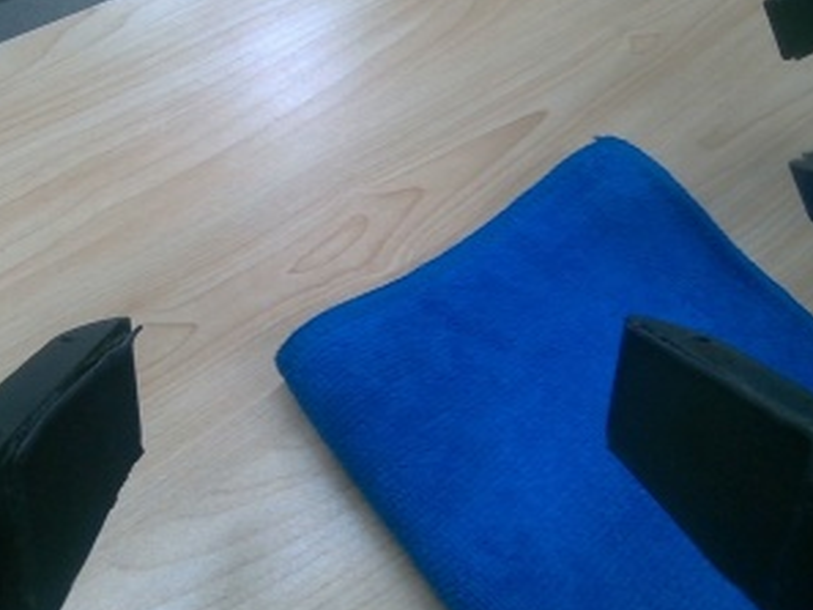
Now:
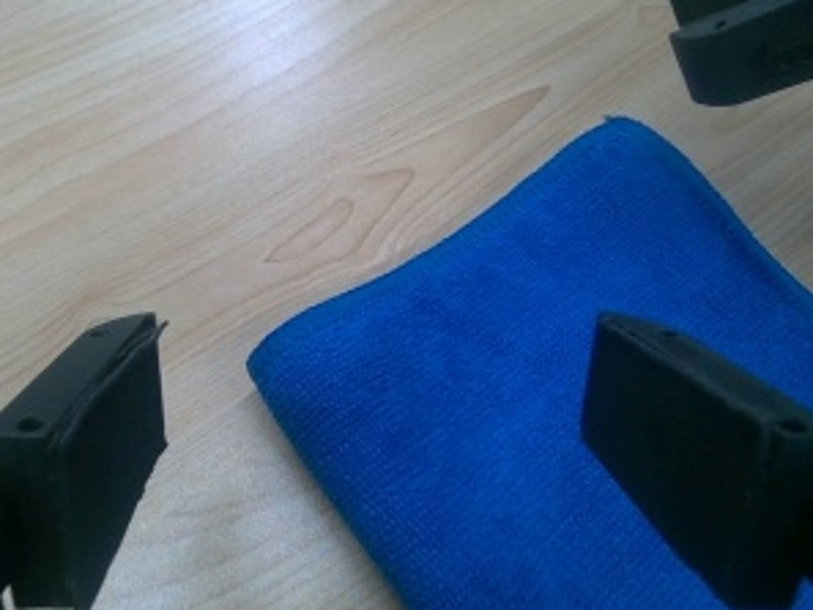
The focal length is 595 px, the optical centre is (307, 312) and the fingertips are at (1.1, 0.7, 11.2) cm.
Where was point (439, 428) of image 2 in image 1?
[445, 412]
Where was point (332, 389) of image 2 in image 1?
[350, 378]
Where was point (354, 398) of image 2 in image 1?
[370, 385]
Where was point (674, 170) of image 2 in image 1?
[657, 183]
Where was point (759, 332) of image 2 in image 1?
[741, 327]
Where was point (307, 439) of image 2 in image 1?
[329, 421]
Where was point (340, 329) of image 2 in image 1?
[357, 326]
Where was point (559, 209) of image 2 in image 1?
[554, 220]
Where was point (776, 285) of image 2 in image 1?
[753, 285]
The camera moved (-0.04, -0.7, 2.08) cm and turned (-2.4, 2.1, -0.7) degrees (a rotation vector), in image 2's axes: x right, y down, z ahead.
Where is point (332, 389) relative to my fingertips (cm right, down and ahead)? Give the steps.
Match in image 1: (350, 378)
Lens distortion: small
Without the rotation = (350, 378) rotated by (2.4, -2.1, 0.7) degrees = (327, 353)
Shift in y = 353 - 389 = -36 px
Pixels from centre = 353 - 312 = 41 px
Depth = (focal length * move down - pixels from centre * move ahead) / shift = (595 * (-0.7) - 41 * 2.08) / (-36) = (-416.5 - 85.28) / (-36) = -501.78 / (-36) = 13.9 cm
Right of the camera = (x - centre x) * depth / focal length = (332 - 307) * 13.9 / 595 = 0.6 cm
Down from the camera = (y - centre y) * depth / focal length = (389 - 312) * 13.9 / 595 = 1.8 cm
From the fingertips = (right, down, depth) - fingertips = (0.6, 1.8, 13.9) - (1.1, 0.7, 11.2) = (-0.5, 1.1, 2.7) cm
Would closing now pinch that exact spot? no
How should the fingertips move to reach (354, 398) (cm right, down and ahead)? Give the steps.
Match in image 1: (370, 385)
Lens distortion: small
Without the rotation = (370, 385) rotated by (2.4, -2.1, 0.7) degrees = (347, 360)
Shift in y = 360 - 398 = -38 px
Pixels from centre = 360 - 312 = 48 px
Depth = (focal length * move down - pixels from centre * move ahead) / shift = (595 * (-0.7) - 48 * 2.08) / (-38) = (-416.5 - 99.84) / (-38) = -516.34 / (-38) = 13.6 cm
Right of the camera = (x - centre x) * depth / focal length = (354 - 307) * 13.6 / 595 = 1.1 cm
Down from the camera = (y - centre y) * depth / focal length = (398 - 312) * 13.6 / 595 = 2.0 cm
From the fingertips = (right, down, depth) - fingertips = (1.1, 2.0, 13.6) - (1.1, 0.7, 11.2) = (0.0, 1.3, 2.4) cm
Would closing now pinch that exact spot? no
